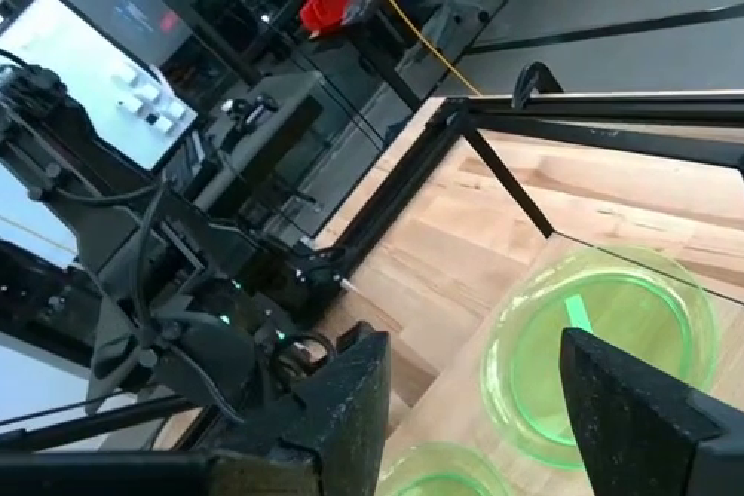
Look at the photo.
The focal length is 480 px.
### Figure out whether the translucent green plate at (618, 291) lies left or right of the hand.
Right

### How far forward along the gripper's axis does the translucent green plate at (618, 291) sit relative to the gripper's fingertips? Answer in mm.
209 mm

